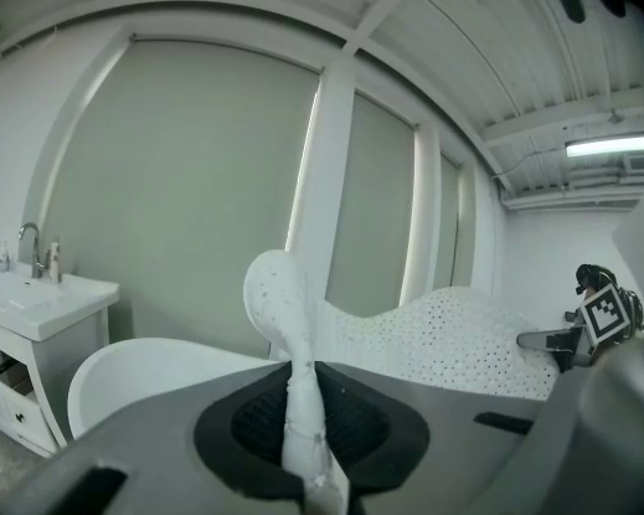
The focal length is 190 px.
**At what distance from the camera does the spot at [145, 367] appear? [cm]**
approximately 44.1cm

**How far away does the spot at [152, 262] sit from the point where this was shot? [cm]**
approximately 72.6cm

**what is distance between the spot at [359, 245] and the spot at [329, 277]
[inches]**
approximately 12.5in

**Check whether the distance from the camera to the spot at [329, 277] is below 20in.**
no

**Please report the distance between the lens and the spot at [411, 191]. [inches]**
approximately 61.1in

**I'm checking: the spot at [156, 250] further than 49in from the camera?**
no

